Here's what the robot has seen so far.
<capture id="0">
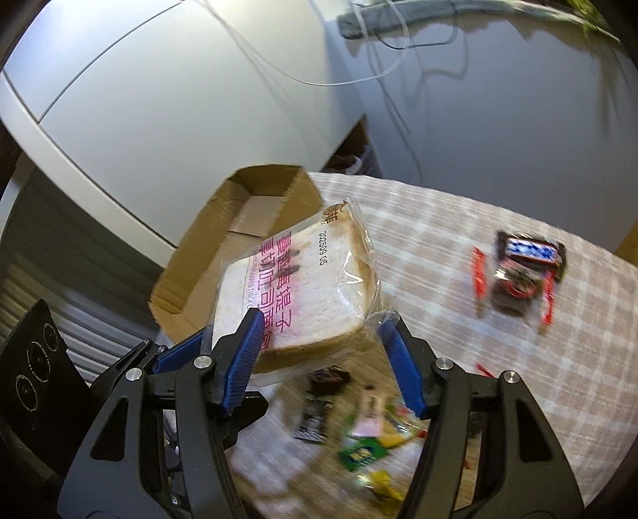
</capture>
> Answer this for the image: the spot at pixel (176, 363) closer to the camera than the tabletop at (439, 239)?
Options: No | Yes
Yes
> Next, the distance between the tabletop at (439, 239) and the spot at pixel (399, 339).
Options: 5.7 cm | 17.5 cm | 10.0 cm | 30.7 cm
17.5 cm
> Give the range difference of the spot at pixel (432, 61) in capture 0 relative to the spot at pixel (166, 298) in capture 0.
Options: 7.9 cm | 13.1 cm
7.9 cm
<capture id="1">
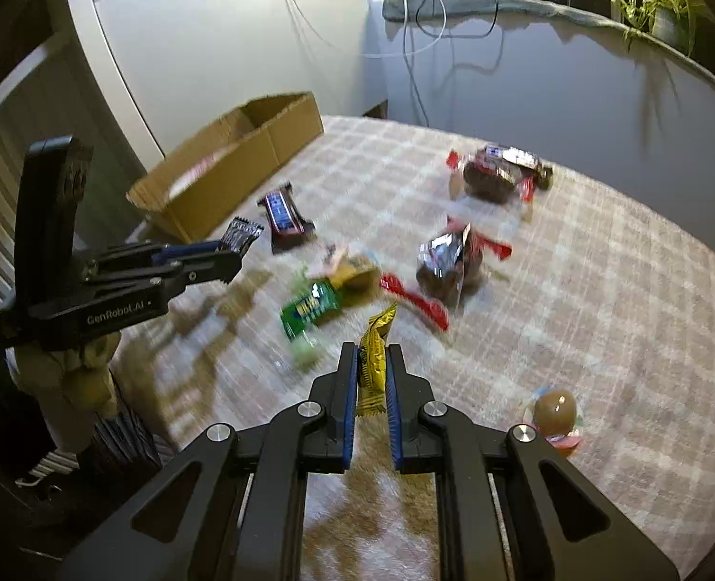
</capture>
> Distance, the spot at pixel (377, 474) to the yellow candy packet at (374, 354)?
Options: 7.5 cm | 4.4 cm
7.5 cm
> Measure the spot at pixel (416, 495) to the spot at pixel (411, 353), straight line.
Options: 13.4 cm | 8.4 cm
8.4 cm
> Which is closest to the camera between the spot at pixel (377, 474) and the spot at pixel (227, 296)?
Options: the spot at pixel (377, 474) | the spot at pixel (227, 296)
the spot at pixel (377, 474)
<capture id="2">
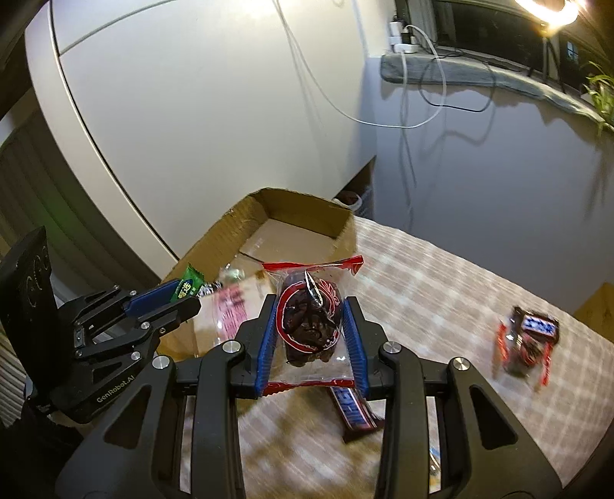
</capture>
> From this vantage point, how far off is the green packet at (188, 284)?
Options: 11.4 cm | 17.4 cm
17.4 cm
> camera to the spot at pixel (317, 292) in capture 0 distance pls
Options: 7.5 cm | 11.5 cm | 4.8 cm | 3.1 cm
11.5 cm
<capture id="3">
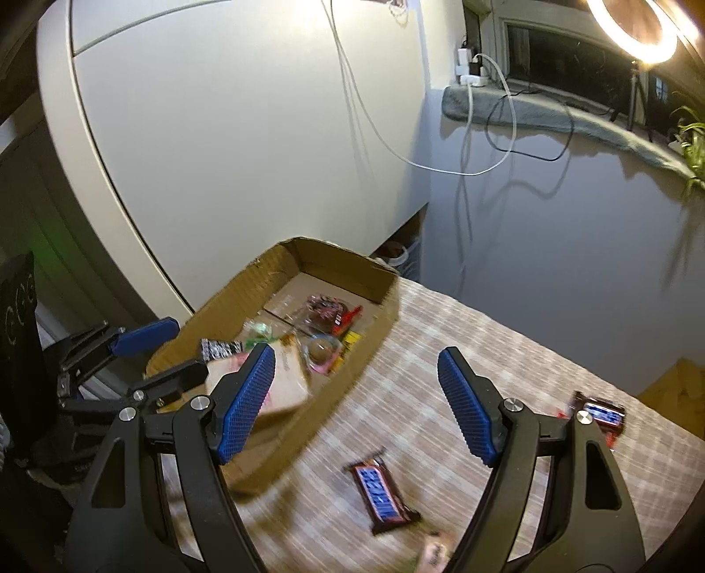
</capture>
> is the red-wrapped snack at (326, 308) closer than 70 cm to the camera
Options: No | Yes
Yes
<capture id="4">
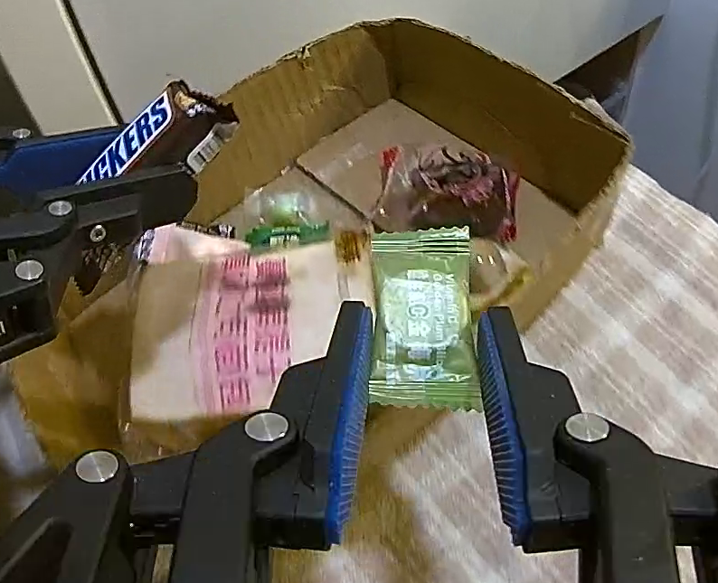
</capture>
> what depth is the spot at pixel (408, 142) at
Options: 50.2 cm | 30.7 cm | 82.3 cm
30.7 cm
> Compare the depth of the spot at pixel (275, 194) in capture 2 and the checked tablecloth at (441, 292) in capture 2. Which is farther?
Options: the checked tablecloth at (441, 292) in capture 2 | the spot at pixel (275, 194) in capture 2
the spot at pixel (275, 194) in capture 2
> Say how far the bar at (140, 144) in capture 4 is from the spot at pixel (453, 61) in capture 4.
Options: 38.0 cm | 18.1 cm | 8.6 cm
18.1 cm
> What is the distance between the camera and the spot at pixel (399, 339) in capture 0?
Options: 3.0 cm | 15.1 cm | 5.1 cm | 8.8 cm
8.8 cm
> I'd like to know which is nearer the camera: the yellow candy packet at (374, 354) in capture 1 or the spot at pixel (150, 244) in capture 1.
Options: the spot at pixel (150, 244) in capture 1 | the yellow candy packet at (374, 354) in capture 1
the yellow candy packet at (374, 354) in capture 1
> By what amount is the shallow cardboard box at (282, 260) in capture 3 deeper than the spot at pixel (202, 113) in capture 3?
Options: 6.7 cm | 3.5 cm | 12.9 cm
12.9 cm
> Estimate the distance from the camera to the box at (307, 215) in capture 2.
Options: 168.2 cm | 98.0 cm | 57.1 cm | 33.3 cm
33.3 cm
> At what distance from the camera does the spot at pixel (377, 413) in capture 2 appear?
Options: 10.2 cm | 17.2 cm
17.2 cm
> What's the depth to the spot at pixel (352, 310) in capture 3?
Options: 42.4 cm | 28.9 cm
28.9 cm
